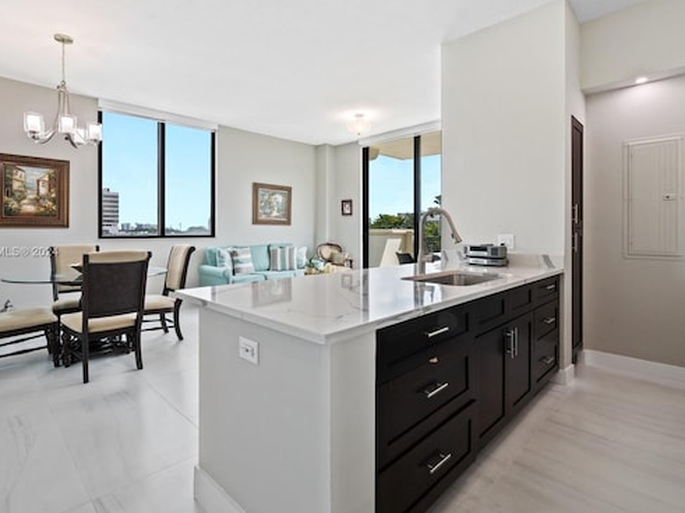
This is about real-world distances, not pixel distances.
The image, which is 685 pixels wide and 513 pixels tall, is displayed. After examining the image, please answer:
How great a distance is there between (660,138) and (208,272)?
5220 mm

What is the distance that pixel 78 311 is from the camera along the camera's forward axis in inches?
131

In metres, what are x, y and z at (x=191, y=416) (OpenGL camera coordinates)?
(-0.90, -0.95, -2.34)

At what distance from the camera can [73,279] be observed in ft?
10.5

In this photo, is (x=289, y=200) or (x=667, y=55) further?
(x=289, y=200)

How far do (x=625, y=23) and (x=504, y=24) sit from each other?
846 millimetres

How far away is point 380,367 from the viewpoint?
122 cm

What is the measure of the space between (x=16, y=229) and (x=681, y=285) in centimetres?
626

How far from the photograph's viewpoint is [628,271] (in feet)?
10.6

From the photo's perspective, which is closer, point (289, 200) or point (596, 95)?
point (596, 95)

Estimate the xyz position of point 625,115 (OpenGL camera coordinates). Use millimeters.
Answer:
(2196, 1104, -3194)

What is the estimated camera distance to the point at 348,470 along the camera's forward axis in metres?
1.10

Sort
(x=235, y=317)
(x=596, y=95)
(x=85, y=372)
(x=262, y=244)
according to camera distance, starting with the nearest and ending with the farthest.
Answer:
(x=235, y=317), (x=85, y=372), (x=596, y=95), (x=262, y=244)

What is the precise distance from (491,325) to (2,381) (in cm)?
332

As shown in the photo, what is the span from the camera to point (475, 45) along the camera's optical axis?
10.8ft

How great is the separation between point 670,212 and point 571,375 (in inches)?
55.2

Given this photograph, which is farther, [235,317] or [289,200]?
[289,200]

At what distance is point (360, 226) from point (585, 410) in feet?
17.0

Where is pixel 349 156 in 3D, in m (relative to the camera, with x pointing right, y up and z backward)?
(0.11, 1.88, -7.49)

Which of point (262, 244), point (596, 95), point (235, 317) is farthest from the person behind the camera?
point (262, 244)

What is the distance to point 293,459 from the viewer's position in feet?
3.80

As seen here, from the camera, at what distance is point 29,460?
6.01 feet

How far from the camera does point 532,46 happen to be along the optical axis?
2991mm
